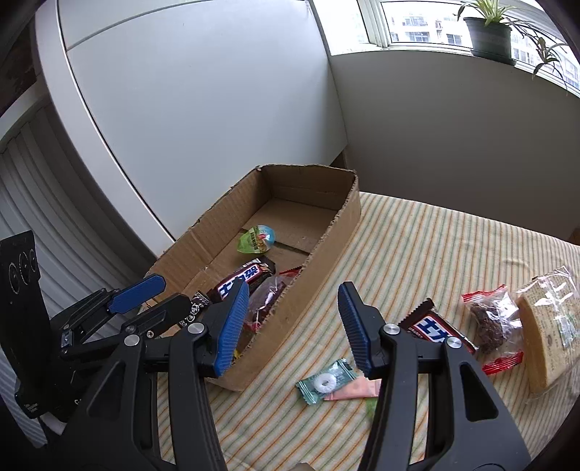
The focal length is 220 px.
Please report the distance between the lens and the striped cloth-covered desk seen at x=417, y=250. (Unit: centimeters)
21.8 cm.
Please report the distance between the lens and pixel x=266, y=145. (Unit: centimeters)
43.6 cm.
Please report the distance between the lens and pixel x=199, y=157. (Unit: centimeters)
32.5 cm.
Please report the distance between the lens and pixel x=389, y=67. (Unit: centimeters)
44.5 cm.
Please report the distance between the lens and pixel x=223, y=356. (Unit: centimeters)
6.9 cm.
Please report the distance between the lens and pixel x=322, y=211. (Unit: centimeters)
30.4 cm.
